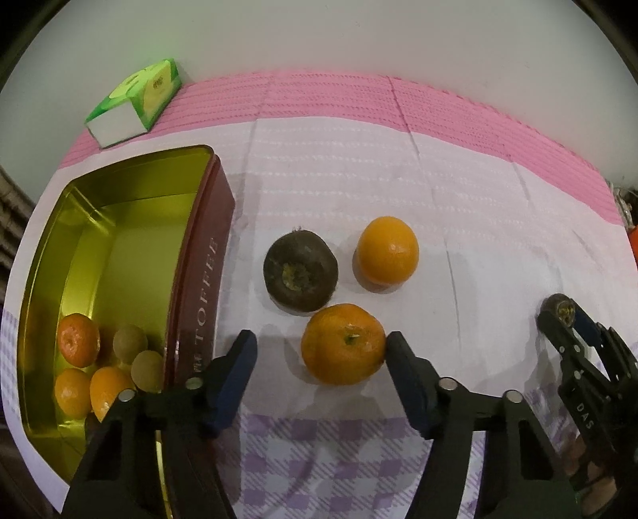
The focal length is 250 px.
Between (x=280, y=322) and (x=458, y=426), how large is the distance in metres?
0.105

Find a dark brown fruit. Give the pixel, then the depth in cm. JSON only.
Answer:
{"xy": [300, 272], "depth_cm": 12.0}

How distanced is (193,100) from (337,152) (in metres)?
0.229

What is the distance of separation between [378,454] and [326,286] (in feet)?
0.328

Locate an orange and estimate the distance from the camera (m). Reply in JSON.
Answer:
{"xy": [387, 250], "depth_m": 0.121}

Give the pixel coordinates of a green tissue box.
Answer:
(137, 99)

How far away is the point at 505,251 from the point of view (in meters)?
0.159

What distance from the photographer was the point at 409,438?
109 mm

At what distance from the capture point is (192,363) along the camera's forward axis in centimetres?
10.0

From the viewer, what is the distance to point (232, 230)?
0.158 meters

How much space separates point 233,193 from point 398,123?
0.594 feet

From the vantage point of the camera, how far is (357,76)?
0.250 m

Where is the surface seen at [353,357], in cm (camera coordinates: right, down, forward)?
(1.5, 3.7, 10.0)

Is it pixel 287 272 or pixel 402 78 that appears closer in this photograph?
pixel 287 272

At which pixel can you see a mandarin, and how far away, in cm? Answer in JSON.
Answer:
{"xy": [343, 344], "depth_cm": 10.1}

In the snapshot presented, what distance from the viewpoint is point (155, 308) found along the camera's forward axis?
0.133 meters

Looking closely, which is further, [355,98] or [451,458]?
[355,98]

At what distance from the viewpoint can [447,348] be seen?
13.1cm

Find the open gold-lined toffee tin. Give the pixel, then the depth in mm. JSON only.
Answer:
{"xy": [199, 255], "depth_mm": 112}

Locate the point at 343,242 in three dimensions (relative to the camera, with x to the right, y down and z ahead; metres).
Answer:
(0.015, -0.018, 0.156)

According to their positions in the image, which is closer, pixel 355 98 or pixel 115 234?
pixel 115 234

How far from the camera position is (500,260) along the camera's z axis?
0.510ft
